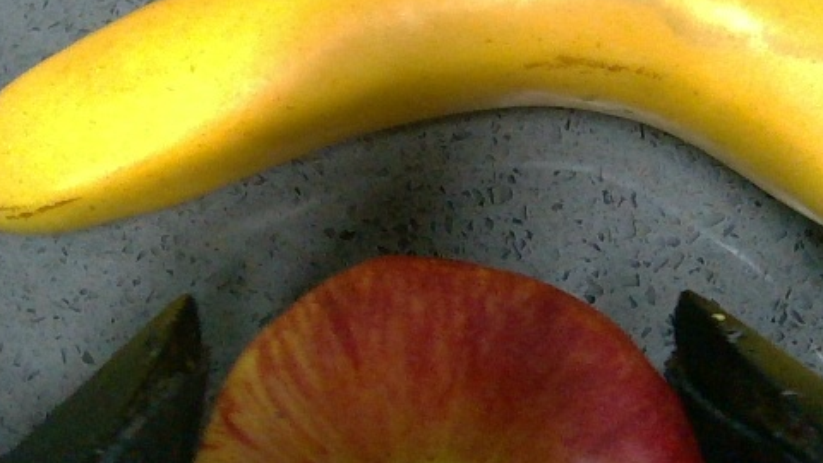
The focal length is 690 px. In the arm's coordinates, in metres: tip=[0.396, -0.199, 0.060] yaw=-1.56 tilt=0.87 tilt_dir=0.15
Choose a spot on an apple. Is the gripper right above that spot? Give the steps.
Apple: pixel (450, 424)
Spot straight below the gripper: (432, 283)
Error right in the image ≈ 0.003 m
Error up in the image ≈ -0.019 m
Image right, in the arm's axes = (cos(yaw), sin(yaw)) = (cos(-1.56), sin(-1.56)) = (0.011, -1.000)
Image up, in the arm's axes = (-sin(yaw), cos(yaw)) = (1.000, 0.011)
Move = error right × image right + error up × image up = 0.003 × (0.011, -1.000) + (-0.019) × (1.000, 0.011) = (-0.019, -0.003) m
Target = tip + move = (0.396, -0.199) + (-0.019, -0.003) = (0.377, -0.202) m
Length of the move = √((-0.019)² + (-0.003)²) = 0.019 m
Lined up (within 0.02 m)? 0.019 < 0.02, so yes
